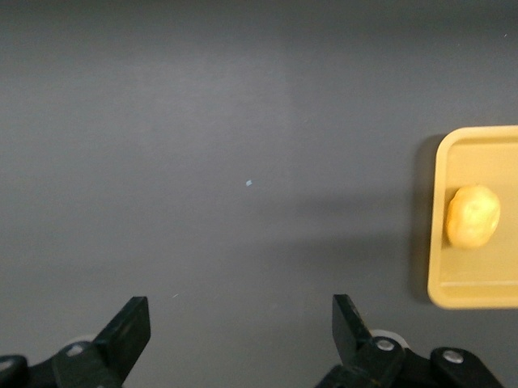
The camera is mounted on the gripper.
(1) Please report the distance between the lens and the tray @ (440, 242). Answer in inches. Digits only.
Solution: 17.3
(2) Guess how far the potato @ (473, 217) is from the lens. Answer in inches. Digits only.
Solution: 15.7
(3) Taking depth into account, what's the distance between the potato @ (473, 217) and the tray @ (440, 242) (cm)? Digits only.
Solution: 5.8
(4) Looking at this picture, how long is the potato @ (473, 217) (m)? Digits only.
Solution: 0.086
